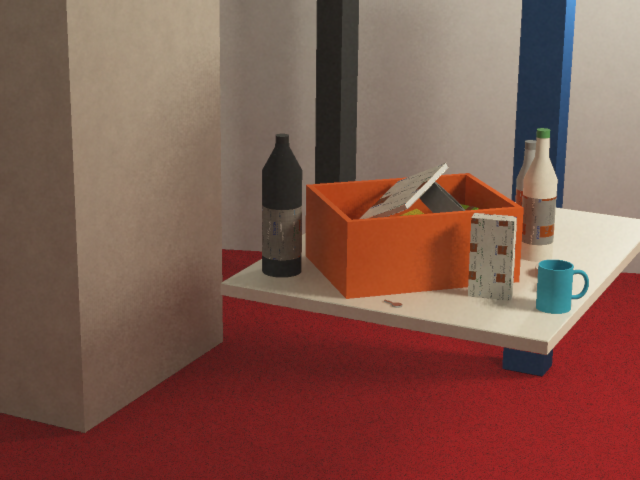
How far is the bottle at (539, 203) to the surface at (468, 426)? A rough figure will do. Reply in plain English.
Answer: The direct distance between the bottle at (539, 203) and the surface at (468, 426) works out to 1.2 m.
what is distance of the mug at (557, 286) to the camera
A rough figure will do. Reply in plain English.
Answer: The mug at (557, 286) lies at roughly 2.9 m from the camera.
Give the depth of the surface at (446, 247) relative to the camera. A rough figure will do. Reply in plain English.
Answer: The surface at (446, 247) is at a depth of 3.0 m.
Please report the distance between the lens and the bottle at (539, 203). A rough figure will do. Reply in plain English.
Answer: In camera coordinates, the bottle at (539, 203) has a depth of 3.2 m.
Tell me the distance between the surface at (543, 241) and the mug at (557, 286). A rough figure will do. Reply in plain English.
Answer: The distance from the surface at (543, 241) to the mug at (557, 286) is 0.3 m.
